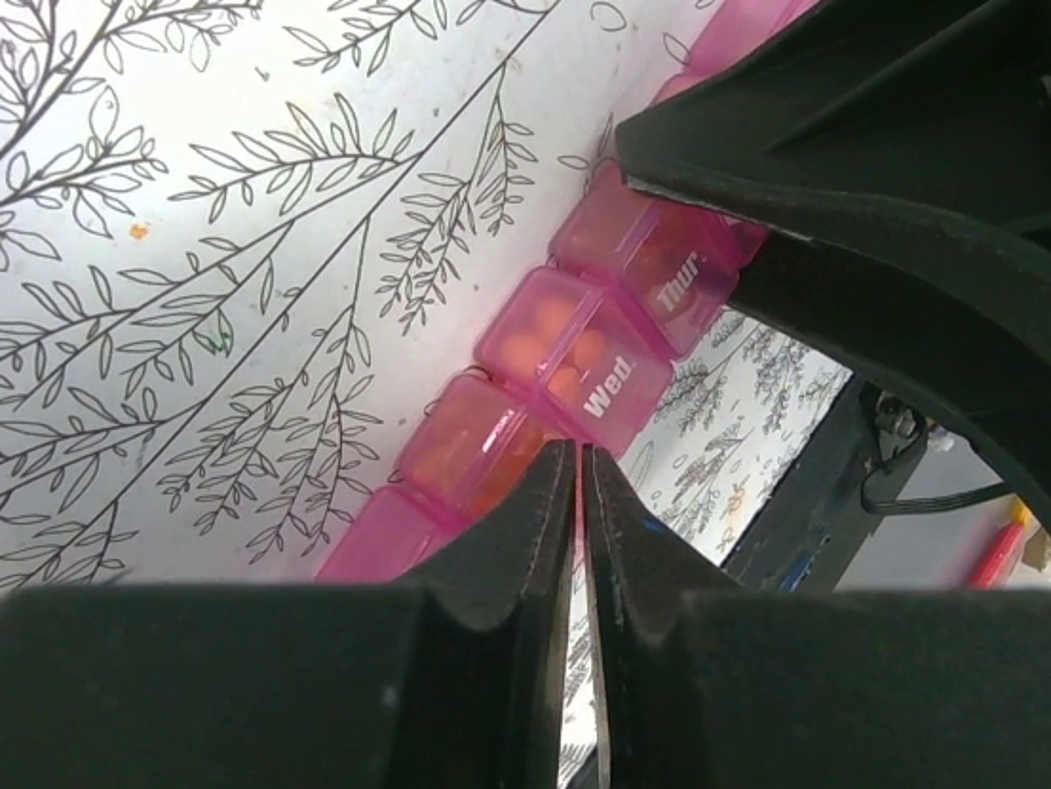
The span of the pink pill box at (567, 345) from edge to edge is 0.03 m.
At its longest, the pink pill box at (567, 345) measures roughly 0.04 m.
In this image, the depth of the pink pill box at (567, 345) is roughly 0.15 m.
